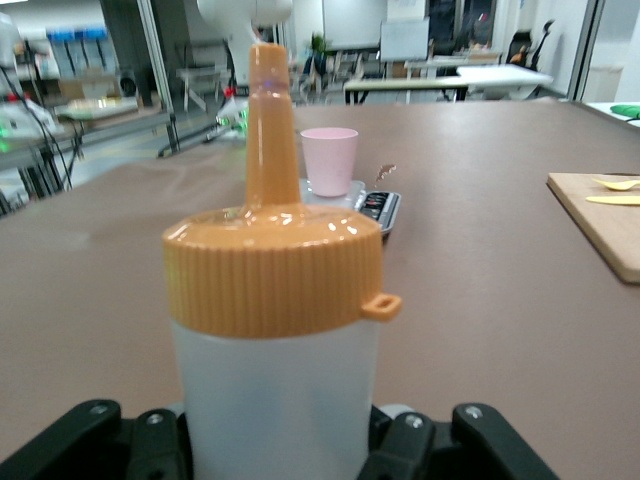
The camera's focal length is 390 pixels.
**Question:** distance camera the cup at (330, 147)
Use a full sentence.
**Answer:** Seen from the camera, the cup at (330, 147) lies at a depth of 49.5 cm.

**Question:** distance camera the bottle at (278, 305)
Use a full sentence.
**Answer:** Seen from the camera, the bottle at (278, 305) lies at a depth of 7.4 cm.

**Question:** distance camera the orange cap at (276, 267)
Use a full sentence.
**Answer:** Seen from the camera, the orange cap at (276, 267) lies at a depth of 7.3 cm.

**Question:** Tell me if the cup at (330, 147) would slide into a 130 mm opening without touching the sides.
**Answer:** yep

